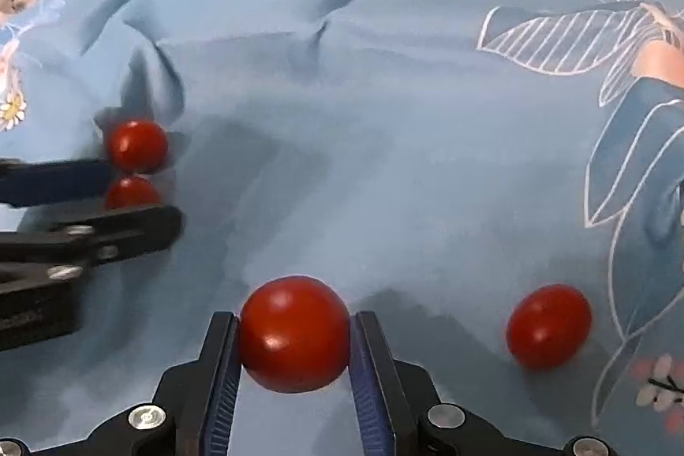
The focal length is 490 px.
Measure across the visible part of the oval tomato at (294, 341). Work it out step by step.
Actual size ≈ 2.9 cm
Opposite edges: (294, 276), (294, 392)
Size in the image = 392 - 276 = 116 px
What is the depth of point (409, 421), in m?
0.077
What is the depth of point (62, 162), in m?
0.201
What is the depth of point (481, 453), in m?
0.066
